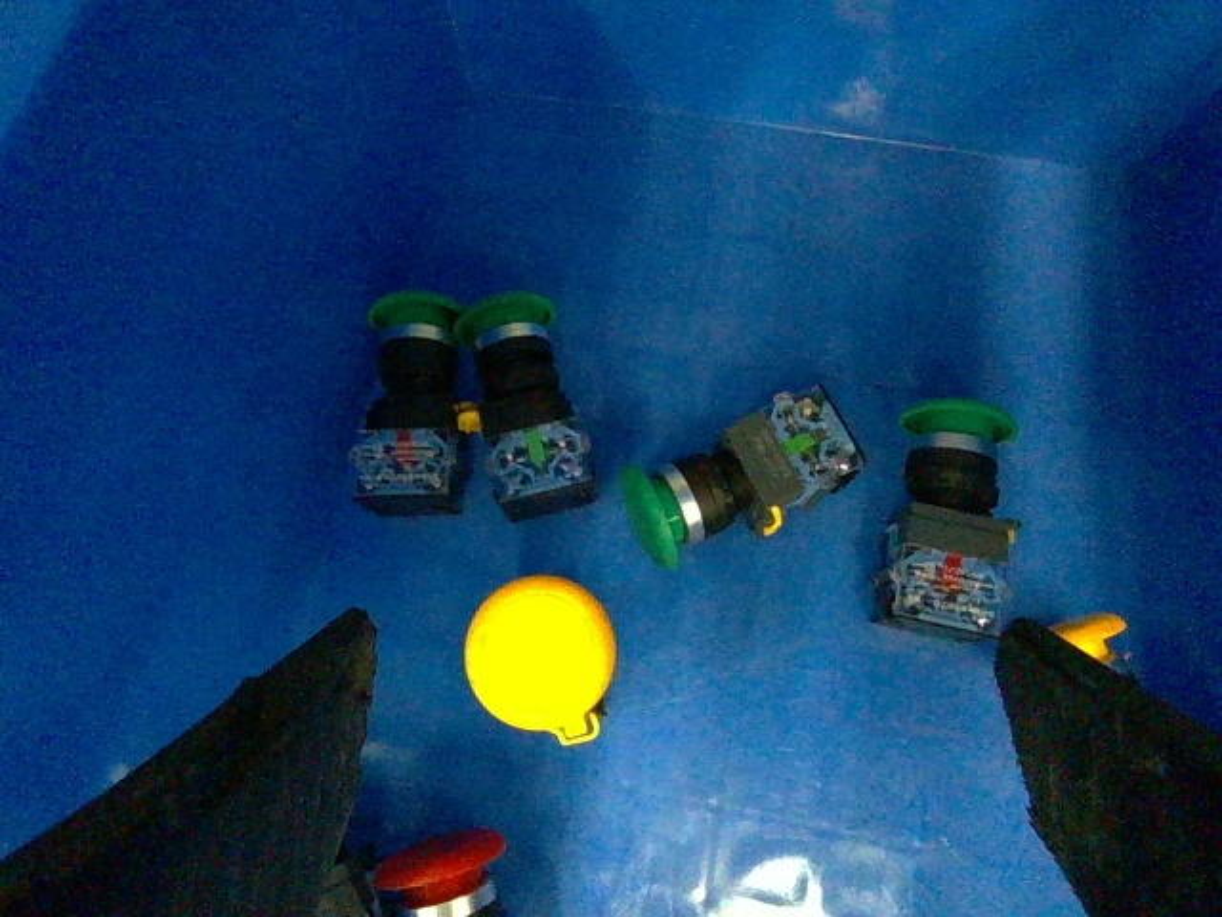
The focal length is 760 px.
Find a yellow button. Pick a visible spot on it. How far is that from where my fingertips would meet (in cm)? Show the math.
Where the fingertips would meet: pixel (675, 626), depth ≈ 10.2 cm
Yellow button: pixel (541, 654), depth ≈ 19.1 cm
Forward = object depth - fingertip depth = 19.1 - 10.2 = 8.9 cm
Right of the fingertips ≈ -2.6 cm
Down from the fingertips ≈ 2.6 cm
Straight-line distance = √(forward² + right² + down²) = √(8.9² + (-2.6)² + 2.6²) = 9.6 cm
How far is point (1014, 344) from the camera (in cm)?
30.5
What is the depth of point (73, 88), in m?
0.151
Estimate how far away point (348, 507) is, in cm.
28.2
